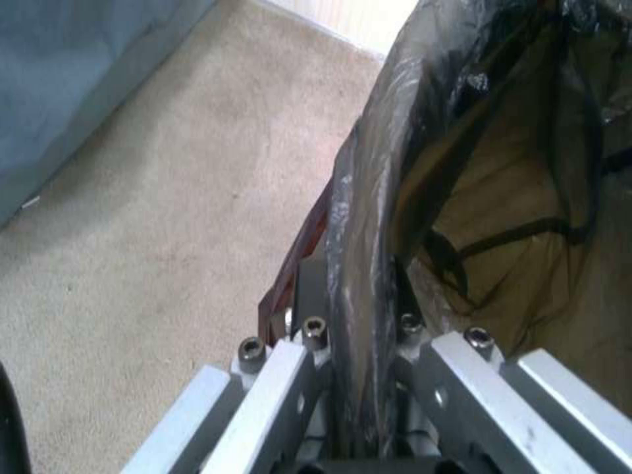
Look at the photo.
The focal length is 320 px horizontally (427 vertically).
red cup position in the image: No red cup visible
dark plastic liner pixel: (369, 217)
